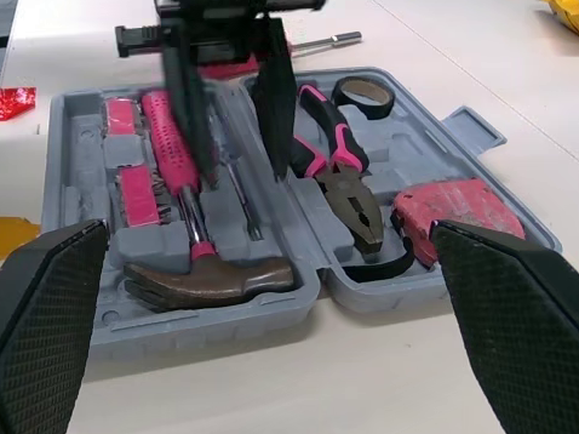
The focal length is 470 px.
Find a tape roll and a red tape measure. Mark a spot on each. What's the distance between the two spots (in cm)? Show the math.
Tape roll: at (366, 90), depth ~ 34.6 cm
Red tape measure: at (459, 204), depth ~ 25.1 cm
Gap in the image plane ~ 8.5 cm
Depth gap = 34.6 - 25.1 = 9.5 cm
Straight-line distance = sqrt(gap in the image plane**2 + depth gap**2) = sqrt(8.5**2 + 9.5**2) = 12.7 cm
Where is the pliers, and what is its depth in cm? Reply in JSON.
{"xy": [337, 163], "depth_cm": 27.7}
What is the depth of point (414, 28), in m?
0.489
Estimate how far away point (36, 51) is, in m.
0.407
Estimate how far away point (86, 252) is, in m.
0.089
